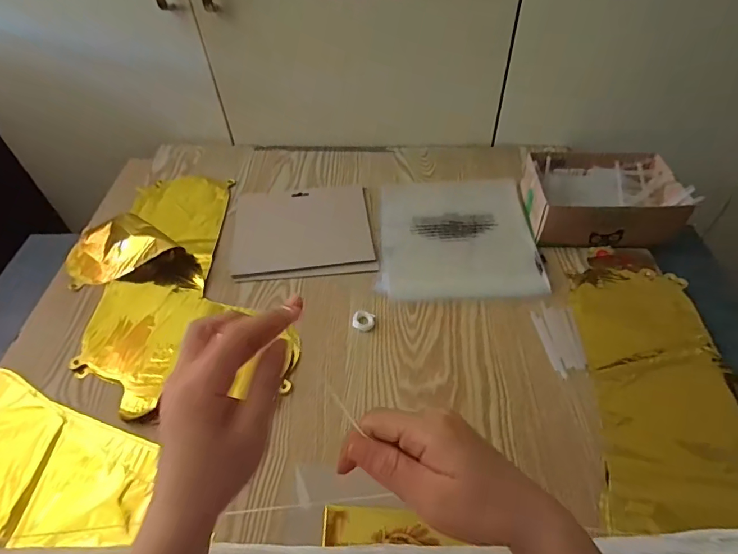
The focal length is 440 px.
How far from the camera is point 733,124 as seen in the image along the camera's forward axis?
798mm

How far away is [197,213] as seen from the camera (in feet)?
2.17

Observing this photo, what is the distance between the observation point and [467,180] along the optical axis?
2.323 feet

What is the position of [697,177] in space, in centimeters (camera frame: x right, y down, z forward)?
(65.1, -19.6, 87.5)

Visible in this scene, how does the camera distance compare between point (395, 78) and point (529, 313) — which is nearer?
point (529, 313)

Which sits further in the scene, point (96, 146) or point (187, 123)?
point (187, 123)

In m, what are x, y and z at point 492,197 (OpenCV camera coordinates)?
(0.186, -0.120, 0.665)

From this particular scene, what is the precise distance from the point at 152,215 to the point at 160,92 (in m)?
0.87

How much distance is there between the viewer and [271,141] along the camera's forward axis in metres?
0.79

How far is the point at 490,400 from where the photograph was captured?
46.1cm

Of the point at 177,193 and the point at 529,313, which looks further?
the point at 177,193

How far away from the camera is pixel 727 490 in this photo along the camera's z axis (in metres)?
0.39

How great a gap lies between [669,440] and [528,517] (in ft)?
0.93

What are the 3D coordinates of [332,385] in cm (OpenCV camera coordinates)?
(-3.9, 11.7, 47.8)

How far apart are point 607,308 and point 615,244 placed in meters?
0.12

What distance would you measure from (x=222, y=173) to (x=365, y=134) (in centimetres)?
25.4

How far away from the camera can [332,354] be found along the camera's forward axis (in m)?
0.50

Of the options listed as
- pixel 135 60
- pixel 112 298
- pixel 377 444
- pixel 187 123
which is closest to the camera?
pixel 377 444

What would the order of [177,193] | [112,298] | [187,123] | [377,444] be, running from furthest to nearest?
[187,123], [177,193], [112,298], [377,444]

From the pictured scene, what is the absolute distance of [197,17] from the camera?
64.9 centimetres

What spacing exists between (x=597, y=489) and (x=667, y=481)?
0.207 ft

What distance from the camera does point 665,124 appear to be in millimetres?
870

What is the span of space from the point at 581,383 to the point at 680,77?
0.69 metres
